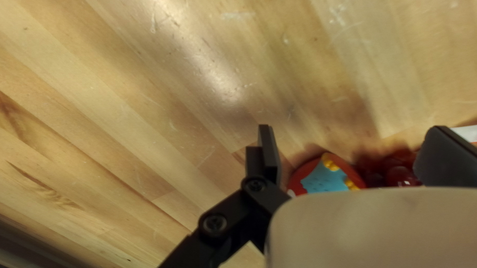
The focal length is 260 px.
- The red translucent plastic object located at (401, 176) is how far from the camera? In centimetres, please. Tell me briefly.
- Around 18.3 centimetres.
